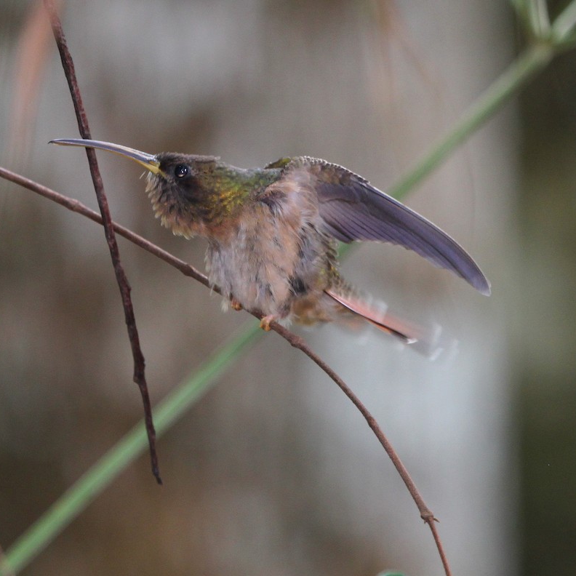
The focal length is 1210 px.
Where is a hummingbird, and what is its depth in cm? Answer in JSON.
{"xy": [288, 233], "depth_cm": 32.8}
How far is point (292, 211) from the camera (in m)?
0.325
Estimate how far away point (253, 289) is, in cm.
33.8
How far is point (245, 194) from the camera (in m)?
0.338
